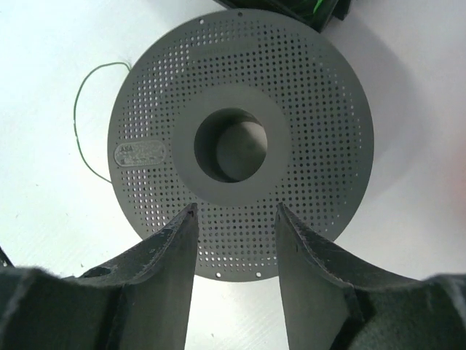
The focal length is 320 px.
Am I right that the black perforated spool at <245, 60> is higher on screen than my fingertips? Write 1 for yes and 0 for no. 1
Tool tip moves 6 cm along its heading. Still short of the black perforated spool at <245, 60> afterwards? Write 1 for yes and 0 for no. 1
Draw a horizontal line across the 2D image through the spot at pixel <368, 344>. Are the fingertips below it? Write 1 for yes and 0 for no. 0
